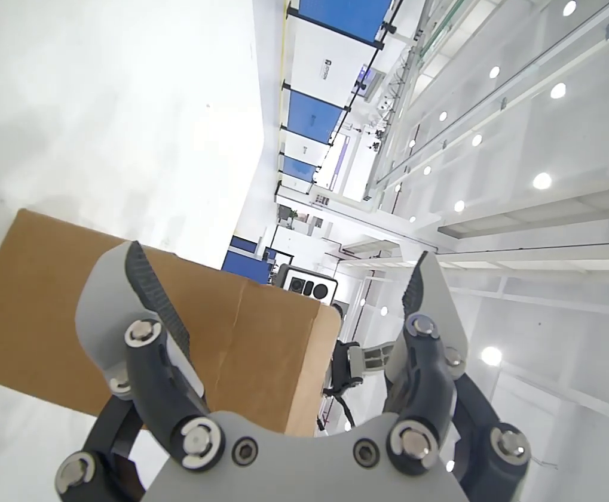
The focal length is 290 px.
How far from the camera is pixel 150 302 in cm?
8.4

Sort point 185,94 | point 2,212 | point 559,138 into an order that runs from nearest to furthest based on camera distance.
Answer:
1. point 2,212
2. point 185,94
3. point 559,138

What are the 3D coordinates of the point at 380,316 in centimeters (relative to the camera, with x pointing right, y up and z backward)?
(217.5, -185.2, -811.1)

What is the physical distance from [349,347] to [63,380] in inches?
7.57

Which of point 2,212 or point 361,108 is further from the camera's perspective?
point 361,108

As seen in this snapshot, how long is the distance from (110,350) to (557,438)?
673.7 centimetres

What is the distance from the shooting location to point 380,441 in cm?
6.1

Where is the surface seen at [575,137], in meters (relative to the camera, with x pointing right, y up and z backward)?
(3.630, 1.528, -3.615)

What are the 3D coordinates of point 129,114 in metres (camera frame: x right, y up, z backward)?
(-0.124, 0.097, -0.198)

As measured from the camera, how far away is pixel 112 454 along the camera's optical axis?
2.77 inches

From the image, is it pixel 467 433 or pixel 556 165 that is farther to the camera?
pixel 556 165

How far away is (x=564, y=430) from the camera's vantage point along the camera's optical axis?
4291mm

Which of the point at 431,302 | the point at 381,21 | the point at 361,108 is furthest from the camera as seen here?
the point at 361,108

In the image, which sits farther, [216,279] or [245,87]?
[245,87]

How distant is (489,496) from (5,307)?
197 mm

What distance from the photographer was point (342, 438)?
0.202 ft

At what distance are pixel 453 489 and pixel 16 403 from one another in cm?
25.3

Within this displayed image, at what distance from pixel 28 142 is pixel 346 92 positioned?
14.357 feet

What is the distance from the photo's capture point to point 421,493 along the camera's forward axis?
5.2cm

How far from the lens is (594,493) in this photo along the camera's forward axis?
139.44 inches

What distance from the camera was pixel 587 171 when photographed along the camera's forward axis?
11.291 ft

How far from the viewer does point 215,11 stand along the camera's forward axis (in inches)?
10.31

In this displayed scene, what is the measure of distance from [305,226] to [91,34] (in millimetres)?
7496
